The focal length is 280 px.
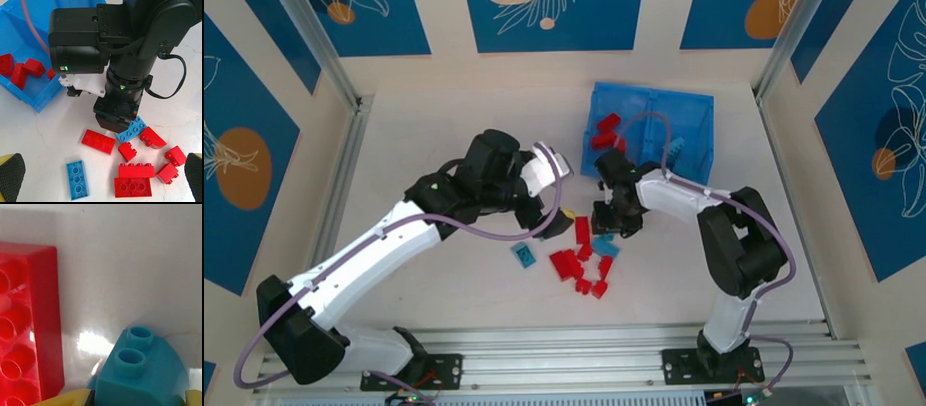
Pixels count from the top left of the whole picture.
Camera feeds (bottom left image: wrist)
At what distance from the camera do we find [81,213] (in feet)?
0.318

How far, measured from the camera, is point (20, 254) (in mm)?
91

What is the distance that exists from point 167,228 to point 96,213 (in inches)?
0.98

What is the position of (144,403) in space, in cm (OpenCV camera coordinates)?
(1.3, 2.9, 7.9)

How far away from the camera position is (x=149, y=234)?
9.2 cm

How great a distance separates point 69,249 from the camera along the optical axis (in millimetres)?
103

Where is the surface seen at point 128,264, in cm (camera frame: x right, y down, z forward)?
(1.0, -1.4, 9.8)

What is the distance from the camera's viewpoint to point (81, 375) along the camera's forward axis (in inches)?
4.79

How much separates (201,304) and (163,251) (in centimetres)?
2.3

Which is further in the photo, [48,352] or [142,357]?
[48,352]

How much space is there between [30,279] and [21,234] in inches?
0.99

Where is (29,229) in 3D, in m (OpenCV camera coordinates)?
(-0.026, -0.028, 0.105)

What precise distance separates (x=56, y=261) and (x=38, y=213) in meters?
0.018

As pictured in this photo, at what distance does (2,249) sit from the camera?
9.7 cm

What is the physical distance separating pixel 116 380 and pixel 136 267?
0.130ft

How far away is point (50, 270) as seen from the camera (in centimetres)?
10.2

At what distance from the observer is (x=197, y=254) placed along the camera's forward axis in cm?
8.9

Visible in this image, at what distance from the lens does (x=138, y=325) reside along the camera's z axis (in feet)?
0.344
